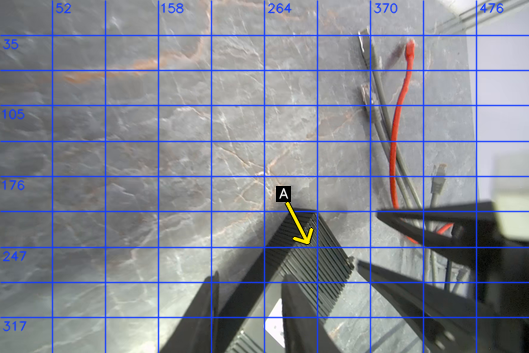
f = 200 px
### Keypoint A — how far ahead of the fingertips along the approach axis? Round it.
Keypoint A: 5 cm.

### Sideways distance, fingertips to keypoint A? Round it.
4 cm right.

